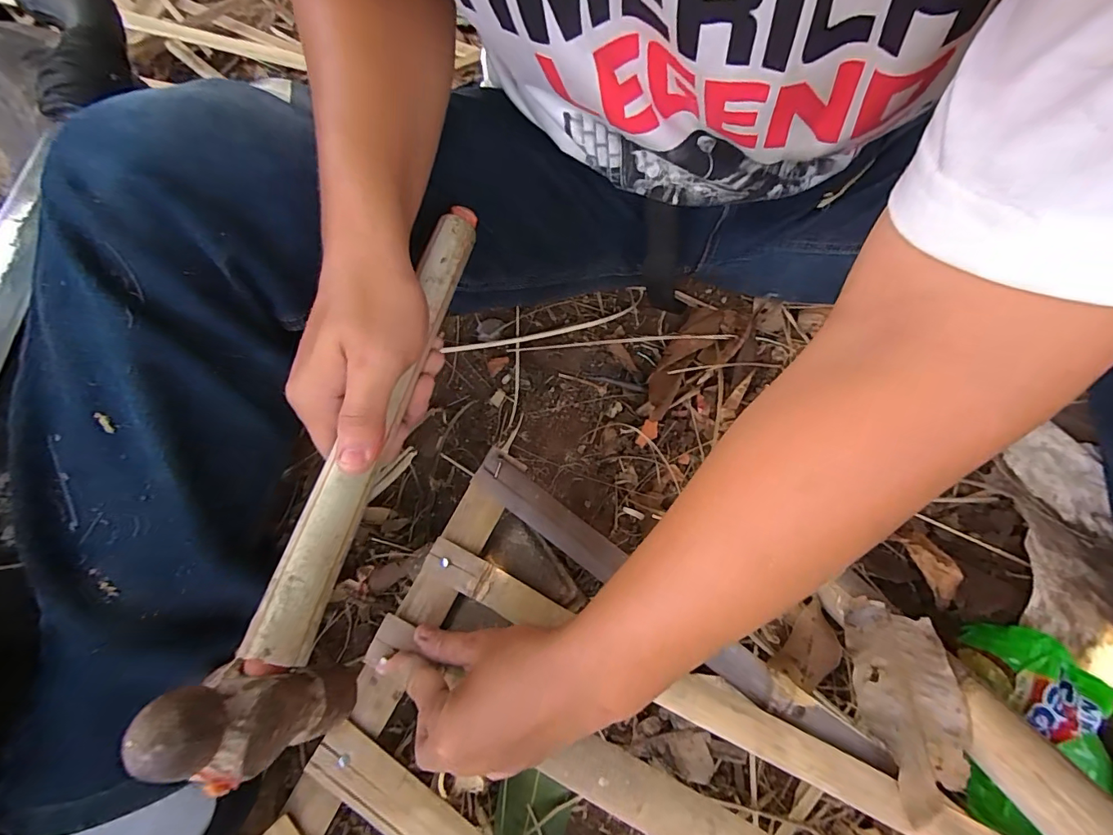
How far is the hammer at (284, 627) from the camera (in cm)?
23.5
